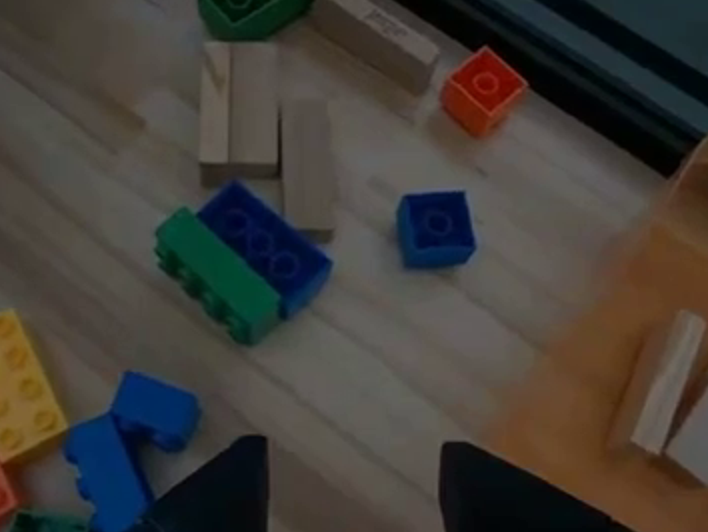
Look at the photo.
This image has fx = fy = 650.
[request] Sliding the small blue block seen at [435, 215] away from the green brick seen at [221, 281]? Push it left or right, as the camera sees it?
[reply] Right
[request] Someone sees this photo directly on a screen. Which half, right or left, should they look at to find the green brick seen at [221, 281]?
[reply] Left
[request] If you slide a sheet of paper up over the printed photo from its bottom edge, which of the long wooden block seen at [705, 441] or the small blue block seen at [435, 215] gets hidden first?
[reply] The long wooden block
